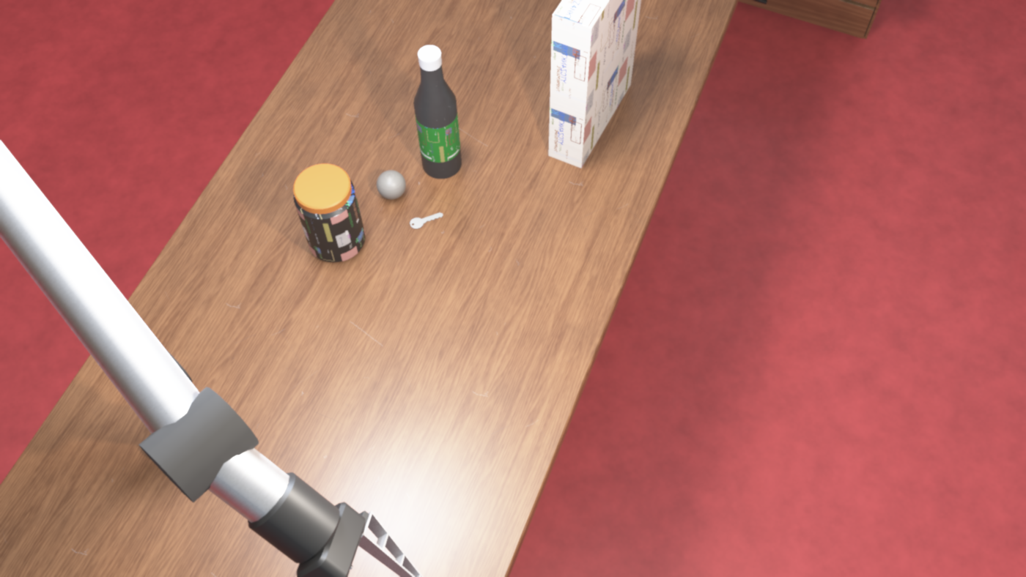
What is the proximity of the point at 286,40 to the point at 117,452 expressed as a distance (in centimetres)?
174.1

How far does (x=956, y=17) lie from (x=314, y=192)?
85.54 inches

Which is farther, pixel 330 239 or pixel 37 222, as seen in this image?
pixel 330 239

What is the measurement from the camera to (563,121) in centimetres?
145.7

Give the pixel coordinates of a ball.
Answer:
[390,184]

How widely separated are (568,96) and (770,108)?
1.381 m

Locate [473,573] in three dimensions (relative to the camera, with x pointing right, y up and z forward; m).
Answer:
(-0.048, -0.340, 1.209)

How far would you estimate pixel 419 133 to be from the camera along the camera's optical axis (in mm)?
1451

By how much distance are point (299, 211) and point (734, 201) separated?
1402 mm

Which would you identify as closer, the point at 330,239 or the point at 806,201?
the point at 330,239

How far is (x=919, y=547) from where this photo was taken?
79.95 inches

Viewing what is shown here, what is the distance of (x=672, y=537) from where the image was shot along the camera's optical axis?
204.8 cm

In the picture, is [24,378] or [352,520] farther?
[24,378]

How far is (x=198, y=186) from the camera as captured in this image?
2528 millimetres

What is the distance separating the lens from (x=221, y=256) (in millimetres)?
1451

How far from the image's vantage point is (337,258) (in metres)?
1.429

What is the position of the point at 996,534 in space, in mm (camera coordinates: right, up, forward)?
(973, -495, 2043)

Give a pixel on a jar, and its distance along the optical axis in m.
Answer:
(329,212), 1.343 m

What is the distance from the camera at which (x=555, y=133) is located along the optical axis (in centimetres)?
148.8
